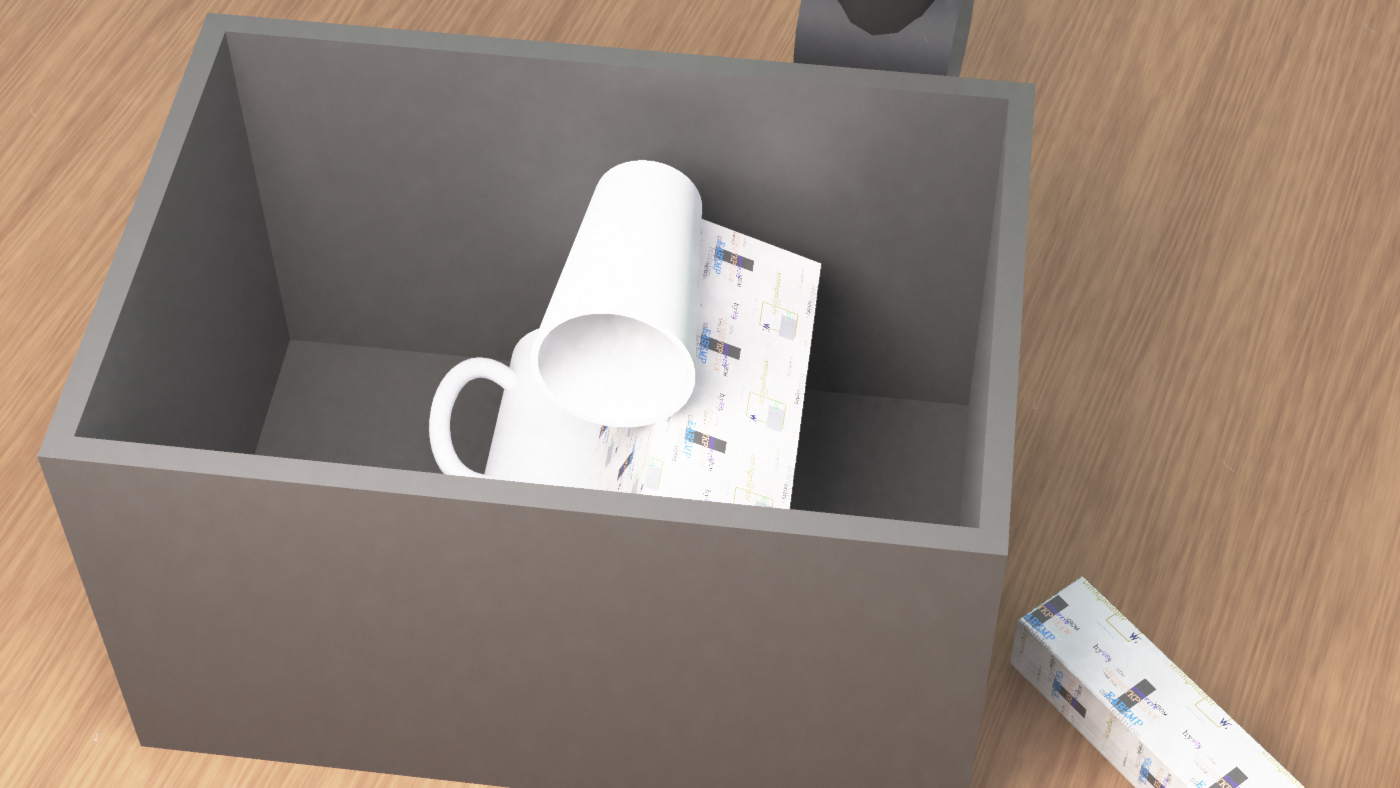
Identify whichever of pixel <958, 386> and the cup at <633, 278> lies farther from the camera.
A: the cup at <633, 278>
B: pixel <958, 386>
B
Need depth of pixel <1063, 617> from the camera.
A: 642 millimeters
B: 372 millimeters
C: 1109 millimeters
C
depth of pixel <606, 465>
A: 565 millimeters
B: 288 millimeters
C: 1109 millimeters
C
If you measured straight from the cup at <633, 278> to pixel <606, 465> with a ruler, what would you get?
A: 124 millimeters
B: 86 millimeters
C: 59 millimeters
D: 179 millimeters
A
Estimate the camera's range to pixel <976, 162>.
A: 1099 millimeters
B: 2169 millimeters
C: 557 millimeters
A
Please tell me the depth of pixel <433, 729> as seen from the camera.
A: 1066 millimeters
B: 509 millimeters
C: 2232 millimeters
A
